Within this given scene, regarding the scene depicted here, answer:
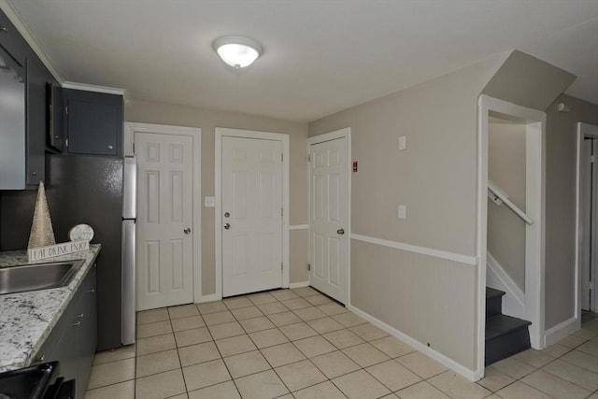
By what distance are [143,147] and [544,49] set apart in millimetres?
3601

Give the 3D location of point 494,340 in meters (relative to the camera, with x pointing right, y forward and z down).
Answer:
(1.59, 2.57, 1.15)

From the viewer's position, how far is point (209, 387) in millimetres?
2180

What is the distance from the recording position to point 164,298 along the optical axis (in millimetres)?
3592

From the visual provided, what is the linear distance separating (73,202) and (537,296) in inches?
156

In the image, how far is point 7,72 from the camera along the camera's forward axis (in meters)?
1.66

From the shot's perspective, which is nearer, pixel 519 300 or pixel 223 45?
pixel 223 45

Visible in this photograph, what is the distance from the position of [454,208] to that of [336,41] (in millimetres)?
1507

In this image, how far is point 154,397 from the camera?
81.2 inches

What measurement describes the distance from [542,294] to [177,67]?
3.60 metres

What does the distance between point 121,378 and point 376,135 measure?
298cm

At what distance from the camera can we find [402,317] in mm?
2898

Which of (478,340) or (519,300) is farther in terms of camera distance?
(519,300)

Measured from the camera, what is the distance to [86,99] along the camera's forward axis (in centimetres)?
275

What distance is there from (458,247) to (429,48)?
56.9 inches

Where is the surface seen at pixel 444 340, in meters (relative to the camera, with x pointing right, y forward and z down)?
(1.16, 2.51, 1.12)

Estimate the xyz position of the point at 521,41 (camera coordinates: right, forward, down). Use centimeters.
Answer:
(139, 197, -99)

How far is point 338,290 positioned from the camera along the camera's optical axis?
3.80m

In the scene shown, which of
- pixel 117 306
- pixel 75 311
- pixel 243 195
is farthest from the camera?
pixel 243 195

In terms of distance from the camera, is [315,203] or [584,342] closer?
[584,342]

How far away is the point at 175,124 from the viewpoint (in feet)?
11.7

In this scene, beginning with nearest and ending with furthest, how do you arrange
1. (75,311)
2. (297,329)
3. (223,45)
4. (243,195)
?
(75,311) < (223,45) < (297,329) < (243,195)

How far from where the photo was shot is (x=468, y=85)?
2.34 m
